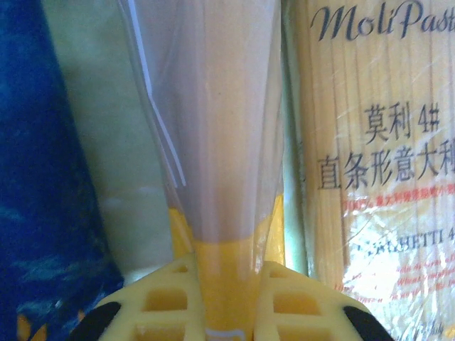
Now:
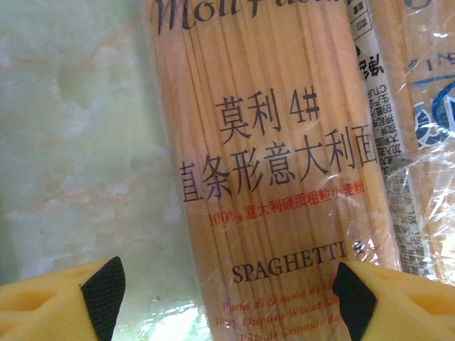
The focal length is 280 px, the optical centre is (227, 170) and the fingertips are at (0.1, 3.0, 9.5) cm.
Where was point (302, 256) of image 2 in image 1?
[413, 239]
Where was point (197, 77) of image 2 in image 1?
[351, 84]
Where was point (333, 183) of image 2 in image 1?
[440, 183]
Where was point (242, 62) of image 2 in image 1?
[388, 76]
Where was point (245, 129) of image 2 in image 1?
[384, 133]
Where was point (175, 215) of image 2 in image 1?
[287, 197]
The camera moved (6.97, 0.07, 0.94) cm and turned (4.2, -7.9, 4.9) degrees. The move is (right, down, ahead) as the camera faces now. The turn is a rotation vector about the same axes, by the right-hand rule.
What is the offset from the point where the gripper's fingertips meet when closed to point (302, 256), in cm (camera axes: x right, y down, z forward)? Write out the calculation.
In image 1: (413, 239)
Lens distortion: small
Without the rotation = (413, 239) rotated by (-4.2, 7.9, -4.9) degrees = (487, 250)
Shift in x = 487 − 302 = 185 px
Pixels from centre = 487 − 227 = 260 px
Depth = (focal length × move right − pixels from centre × move ahead) ÷ shift = (280 × 6.97 − 260 × 0.94) ÷ 185 = (1951.6 − 244.4) ÷ 185 = 1707.2 ÷ 185 = 9.2 cm
Right of the camera = (x − centre x) × depth ÷ focal length = (302 − 227) × 9.2 ÷ 280 = 2.5 cm
Down from the camera = (y − centre y) × depth ÷ focal length = (256 − 170) × 9.2 ÷ 280 = 2.8 cm
From the fingertips = (right, down, depth) − fingertips = (2.5, 2.8, 9.2) − (0.1, 3.0, 9.5) = (2.4, -0.2, -0.3) cm
If I closed now, would that point be between the fingertips? maybe
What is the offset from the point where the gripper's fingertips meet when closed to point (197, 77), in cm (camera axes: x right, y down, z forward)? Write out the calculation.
In image 1: (351, 84)
Lens distortion: small
Without the rotation = (351, 84) rotated by (-4.2, 7.9, -4.9) degrees = (389, 88)
Shift in x = 389 − 197 = 192 px
Pixels from centre = 389 − 227 = 162 px
Depth = (focal length × move right − pixels from centre × move ahead) ÷ shift = (280 × 6.97 − 162 × 0.94) ÷ 192 = (1951.6 − 152.28) ÷ 192 = 1799.32 ÷ 192 = 9.4 cm
Right of the camera = (x − centre x) × depth ÷ focal length = (197 − 227) × 9.4 ÷ 280 = -1.0 cm
Down from the camera = (y − centre y) × depth ÷ focal length = (77 − 170) × 9.4 ÷ 280 = -3.1 cm
From the fingertips = (right, down, depth) − fingertips = (-1.0, -3.1, 9.4) − (0.1, 3.0, 9.5) = (-1.1, -6.1, -0.1) cm
If I closed now, would that point be between the fingertips? no
